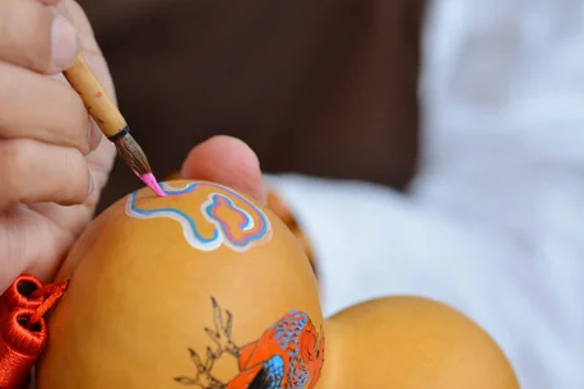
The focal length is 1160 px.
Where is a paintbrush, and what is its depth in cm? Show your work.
Pixel: (111, 121)
Edge pixels: (73, 65), (160, 195)
Size in the image = sqrt((160 - 73)**2 + (195 - 65)**2) = 156 px
True size ~ 3.9 cm
Distance = focal length * true size / size in the image = 1160 * 3.9 / 156 = 29.0 cm
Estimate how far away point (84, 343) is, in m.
0.28
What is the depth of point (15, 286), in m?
0.30
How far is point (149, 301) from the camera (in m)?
0.28
